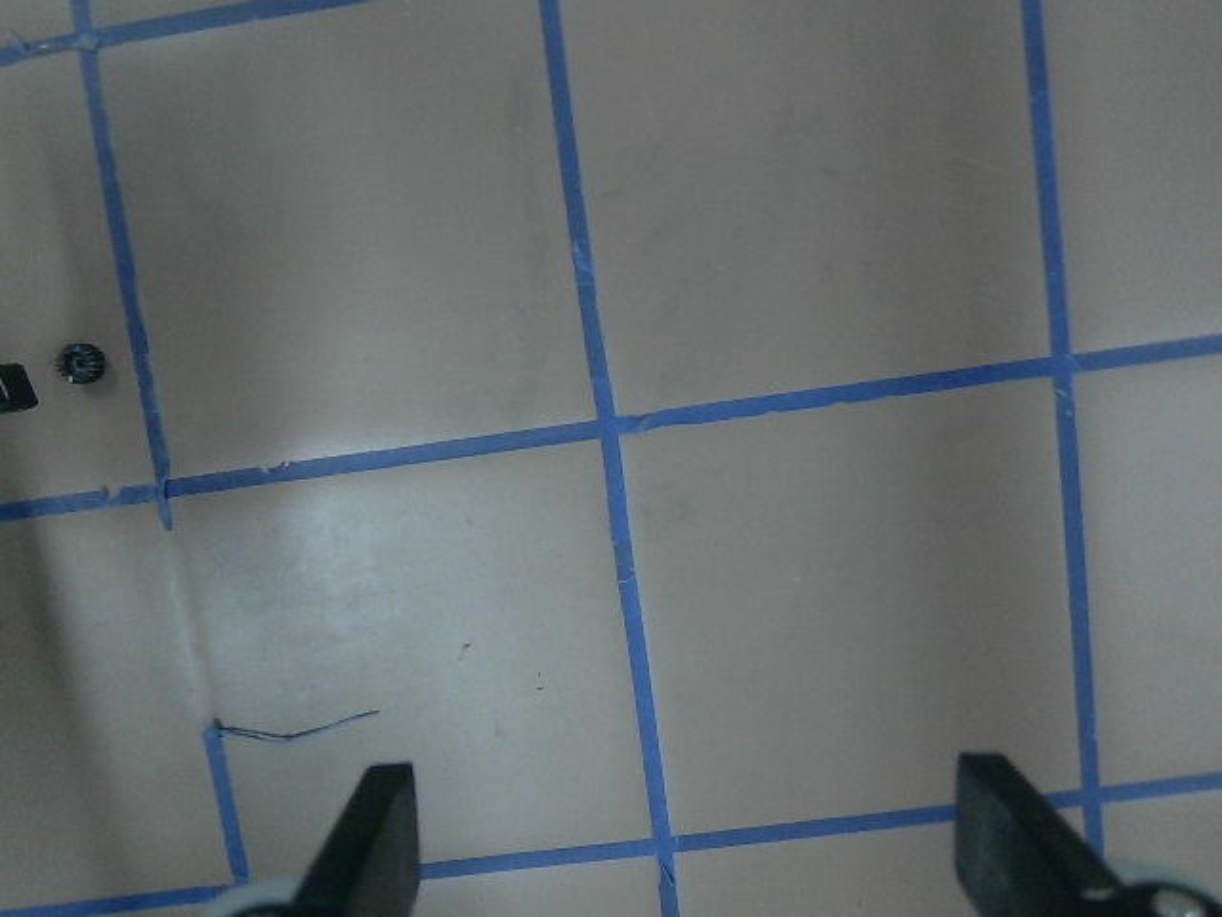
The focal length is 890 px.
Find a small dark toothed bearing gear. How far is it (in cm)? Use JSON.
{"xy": [83, 363], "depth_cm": 48.2}
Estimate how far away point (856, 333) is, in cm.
46.6
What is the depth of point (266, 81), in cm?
46.3
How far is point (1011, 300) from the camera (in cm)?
46.0
